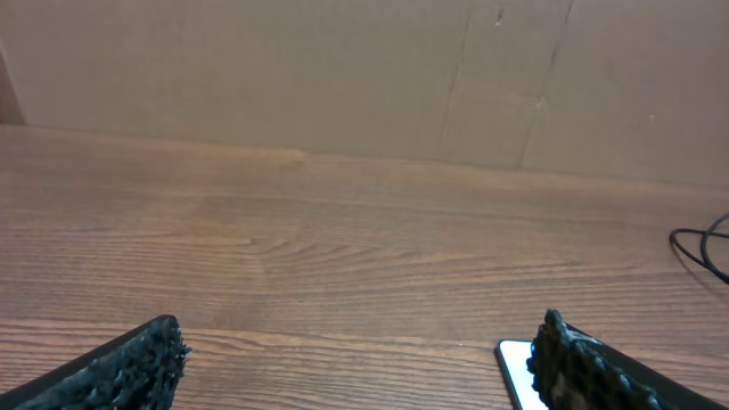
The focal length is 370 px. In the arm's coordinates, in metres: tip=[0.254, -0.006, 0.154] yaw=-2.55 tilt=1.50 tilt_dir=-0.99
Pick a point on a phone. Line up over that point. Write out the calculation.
Phone: at (515, 367)
Where the gripper would land: below the image
Error right in the image ≈ 0.137 m
Error up in the image ≈ 0.118 m
Image right, in the arm's axes = (cos(yaw), sin(yaw)) = (cos(-2.55), sin(-2.55)) = (-0.830, -0.558)
Image up, in the arm's axes = (-sin(yaw), cos(yaw)) = (0.558, -0.830)
Move = error right * image right + error up * image up = 0.137 * (-0.830, -0.558) + 0.118 * (0.558, -0.830) = (-0.048, -0.174) m
Goal = tip + move = (0.254, -0.006) + (-0.048, -0.174) = (0.206, -0.180) m
Distance to move = sqrt((-0.048)^2 + (-0.174)^2) = 0.180 m
Lined up before moving (within 0.02 m)? 0.180 >= 0.02, so no
